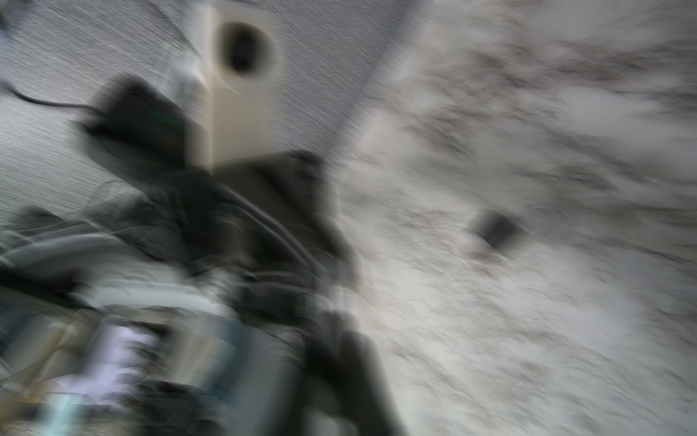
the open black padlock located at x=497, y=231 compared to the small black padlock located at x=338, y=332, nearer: the small black padlock
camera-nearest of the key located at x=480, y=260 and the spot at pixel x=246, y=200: the spot at pixel x=246, y=200
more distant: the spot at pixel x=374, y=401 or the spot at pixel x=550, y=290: the spot at pixel x=550, y=290
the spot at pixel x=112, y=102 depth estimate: 16 centimeters
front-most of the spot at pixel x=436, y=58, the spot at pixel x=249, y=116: the spot at pixel x=249, y=116
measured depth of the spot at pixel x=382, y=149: 47 centimeters
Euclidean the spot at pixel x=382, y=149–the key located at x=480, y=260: 29 centimeters
